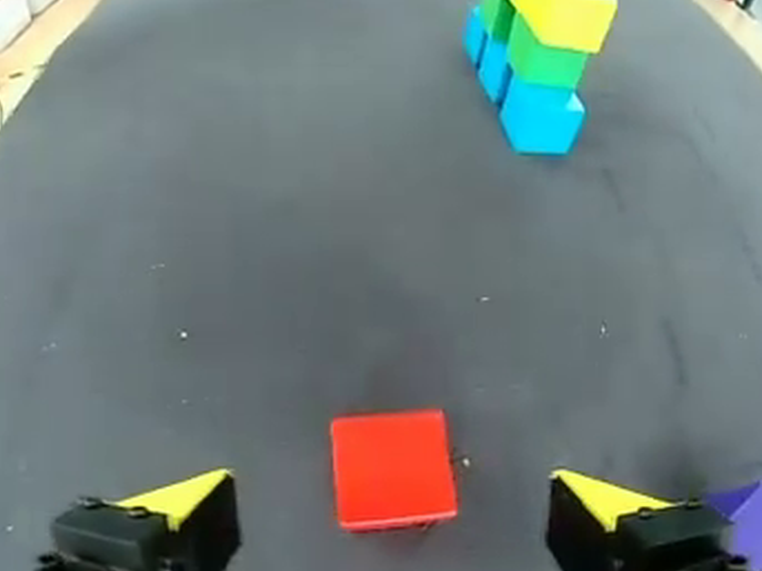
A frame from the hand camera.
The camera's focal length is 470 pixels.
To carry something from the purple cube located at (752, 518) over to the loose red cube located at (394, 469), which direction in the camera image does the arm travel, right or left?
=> left
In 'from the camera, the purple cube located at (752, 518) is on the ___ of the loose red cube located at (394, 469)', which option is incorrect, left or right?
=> left
